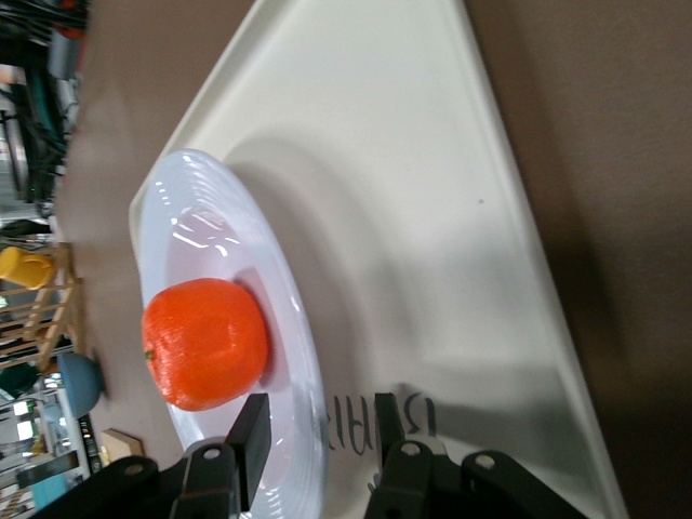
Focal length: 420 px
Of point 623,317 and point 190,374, point 190,374 is higher.
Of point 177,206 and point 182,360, point 182,360 is higher.
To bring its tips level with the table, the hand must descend 34 mm.
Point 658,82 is 0 mm above the table.
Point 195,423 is 28 mm above the table.
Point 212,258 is 17 mm above the table.
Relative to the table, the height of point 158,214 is 40 mm.
